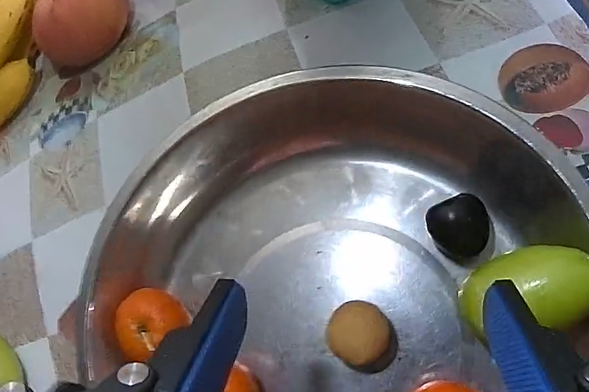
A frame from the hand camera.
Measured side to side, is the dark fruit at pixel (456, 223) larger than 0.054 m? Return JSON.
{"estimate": false}
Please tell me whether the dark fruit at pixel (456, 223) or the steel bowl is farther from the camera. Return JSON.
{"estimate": "steel bowl"}
